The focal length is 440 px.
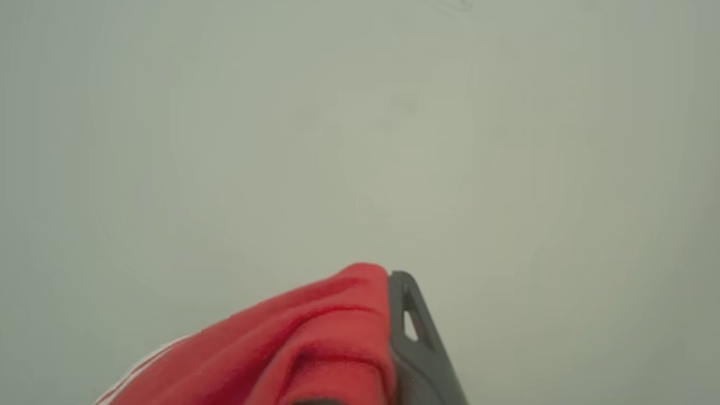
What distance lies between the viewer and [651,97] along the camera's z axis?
39.6cm

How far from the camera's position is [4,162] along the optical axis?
386 mm

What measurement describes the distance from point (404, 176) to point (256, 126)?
0.445 ft

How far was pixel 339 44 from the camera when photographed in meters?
0.376

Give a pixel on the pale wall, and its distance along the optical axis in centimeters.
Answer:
(401, 97), 38.8 centimeters

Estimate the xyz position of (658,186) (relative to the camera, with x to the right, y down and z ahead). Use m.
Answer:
(0.304, -0.019, 0.419)

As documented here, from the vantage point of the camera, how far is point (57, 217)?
0.391 m

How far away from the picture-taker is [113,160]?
1.273 feet

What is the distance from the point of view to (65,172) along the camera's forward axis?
0.386 meters

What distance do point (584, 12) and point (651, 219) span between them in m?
0.219

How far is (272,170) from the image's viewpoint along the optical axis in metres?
0.401

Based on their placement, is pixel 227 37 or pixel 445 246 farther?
pixel 445 246

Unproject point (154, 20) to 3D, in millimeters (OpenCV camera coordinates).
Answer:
(-158, -139, 370)

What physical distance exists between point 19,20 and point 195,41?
0.131 meters

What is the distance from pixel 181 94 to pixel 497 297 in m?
0.363

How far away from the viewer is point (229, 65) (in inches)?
14.91
